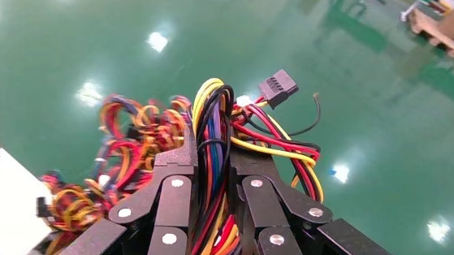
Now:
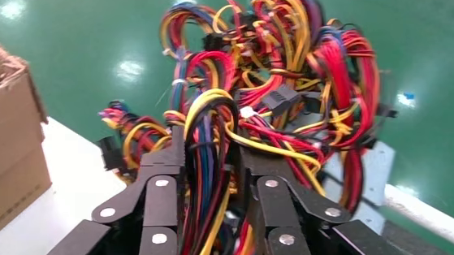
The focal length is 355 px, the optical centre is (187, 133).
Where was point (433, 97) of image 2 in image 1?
[361, 174]
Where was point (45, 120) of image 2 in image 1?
out of view
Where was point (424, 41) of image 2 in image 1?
[357, 123]
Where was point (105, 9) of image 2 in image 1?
[78, 43]
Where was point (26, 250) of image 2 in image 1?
out of view
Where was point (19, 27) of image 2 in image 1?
out of view
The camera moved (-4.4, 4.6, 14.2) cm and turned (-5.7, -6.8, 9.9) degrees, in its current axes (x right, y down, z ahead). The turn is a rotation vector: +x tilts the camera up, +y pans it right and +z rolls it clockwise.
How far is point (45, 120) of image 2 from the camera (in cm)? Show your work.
Match in image 1: out of view, so can't triangulate
Depth by eye ≈ 50.1 cm
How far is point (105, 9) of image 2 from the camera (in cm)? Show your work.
Match in image 1: (78, 43)
Lens distortion: small
Corrected for the turn = (78, 43) rotated by (5.7, 6.8, -9.9) degrees = (104, 25)
Shift in y = 25 - 9 = 16 px
Pixels from centre = 25 - 133 = -108 px
Depth = (focal length · move down - pixels from centre · move ahead) / shift = (355 · 4.6 - (-108) · 14.2) / 16 = (1633 - (-1533.6)) / 16 = 3166.6 / 16 = 197.9 cm
